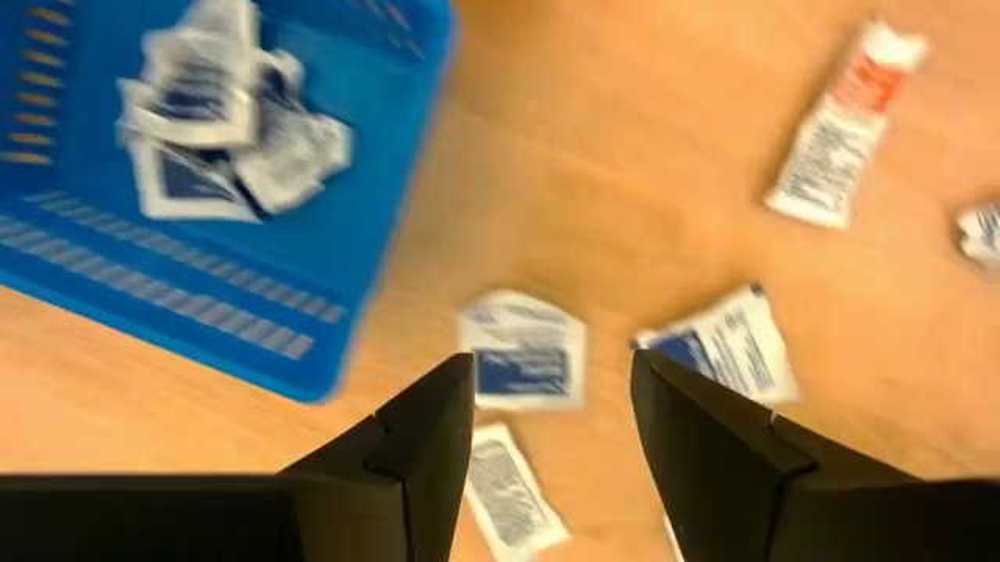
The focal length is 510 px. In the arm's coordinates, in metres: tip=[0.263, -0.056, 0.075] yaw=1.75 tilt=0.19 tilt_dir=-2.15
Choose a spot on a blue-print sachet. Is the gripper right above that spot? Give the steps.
Blue-print sachet: at (524, 347)
Going straight down, the gripper lands at: (562, 284)
Error right in the picture ≈ -0.013 m
Error up in the picture ≈ -0.024 m
Picture right, in the arm's axes = (cos(yaw), sin(yaw)) = (cos(1.75), sin(1.75)) = (-0.178, 0.984)
Picture up, in the arm's axes = (-sin(yaw), cos(yaw)) = (-0.984, -0.178)
Move = error right · picture right + error up · picture up = -0.013 · (-0.178, 0.984) + (-0.024) · (-0.984, -0.178) = (0.026, -0.009) m
Target = tip + move = (0.263, -0.056) + (0.026, -0.009) = (0.289, -0.065) m
Distance to move = √(0.026² + (-0.009)²) = 0.028 m
Lined up (within 0.02 m)? 0.028 ≥ 0.02, so no
